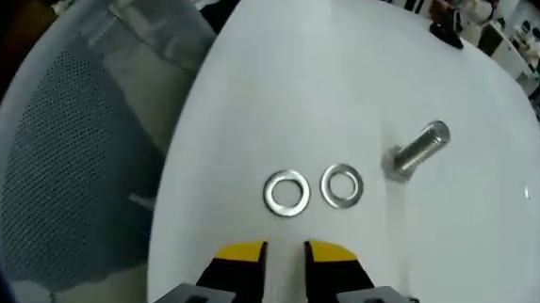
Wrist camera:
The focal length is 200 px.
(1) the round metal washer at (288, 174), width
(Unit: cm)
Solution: Close to 3.4 cm.
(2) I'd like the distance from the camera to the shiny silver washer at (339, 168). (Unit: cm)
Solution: About 15.7 cm.
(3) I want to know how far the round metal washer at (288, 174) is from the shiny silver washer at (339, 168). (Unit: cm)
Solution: Approximately 4.2 cm.
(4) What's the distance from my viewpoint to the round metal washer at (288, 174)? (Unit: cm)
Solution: The camera is 15.5 cm from the round metal washer at (288, 174).
